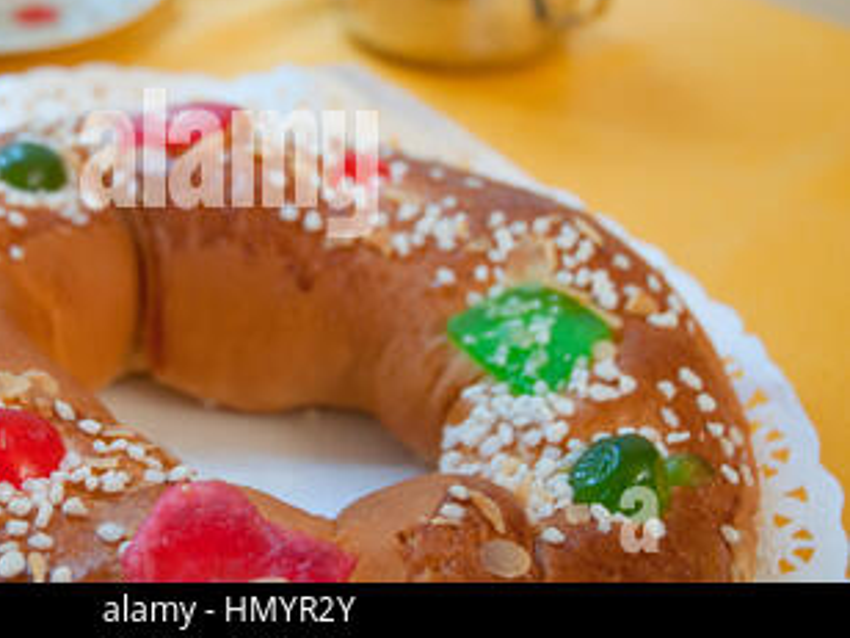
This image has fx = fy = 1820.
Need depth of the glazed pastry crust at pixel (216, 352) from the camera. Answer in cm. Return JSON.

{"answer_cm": 51.1}

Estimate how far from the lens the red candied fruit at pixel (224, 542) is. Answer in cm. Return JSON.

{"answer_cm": 42.6}

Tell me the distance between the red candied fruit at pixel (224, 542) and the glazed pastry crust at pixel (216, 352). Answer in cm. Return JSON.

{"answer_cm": 9.3}

